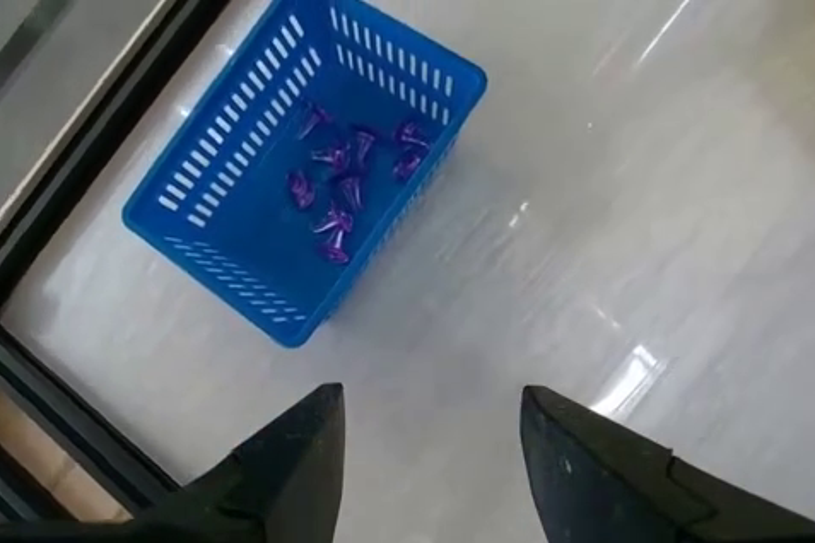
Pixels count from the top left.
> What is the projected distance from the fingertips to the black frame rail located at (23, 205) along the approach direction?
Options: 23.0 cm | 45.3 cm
23.0 cm
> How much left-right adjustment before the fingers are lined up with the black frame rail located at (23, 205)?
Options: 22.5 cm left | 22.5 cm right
22.5 cm left
